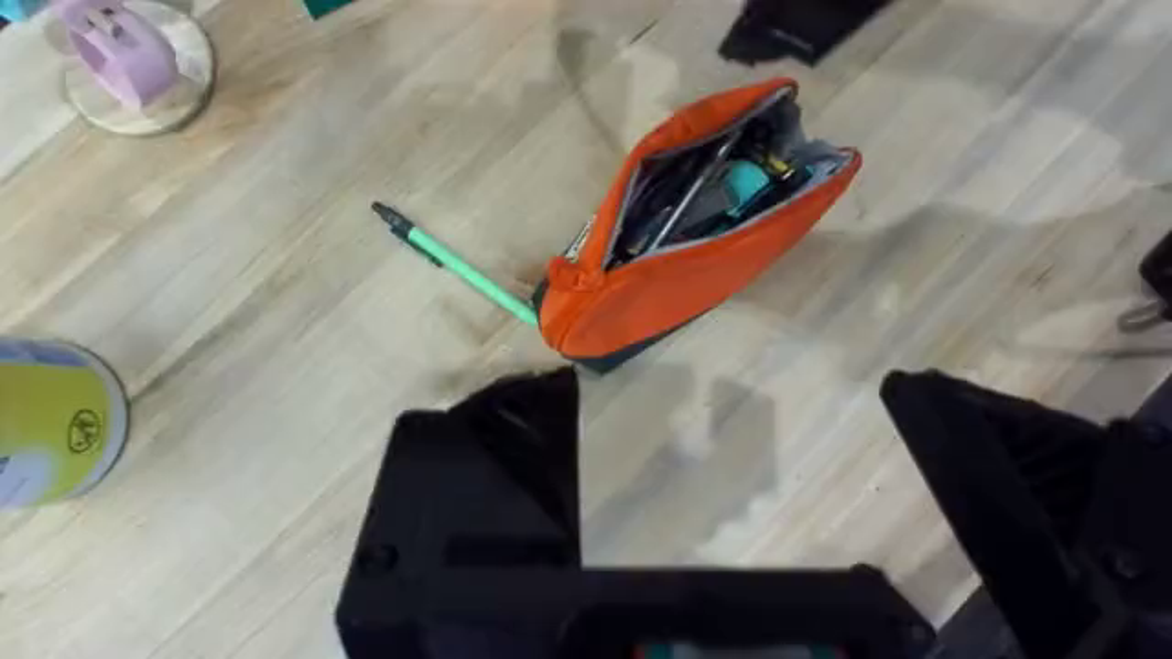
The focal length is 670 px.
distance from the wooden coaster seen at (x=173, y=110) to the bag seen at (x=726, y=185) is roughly 38.9 cm
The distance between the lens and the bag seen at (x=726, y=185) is 44.7 cm.
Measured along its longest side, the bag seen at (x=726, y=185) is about 22.4 cm.
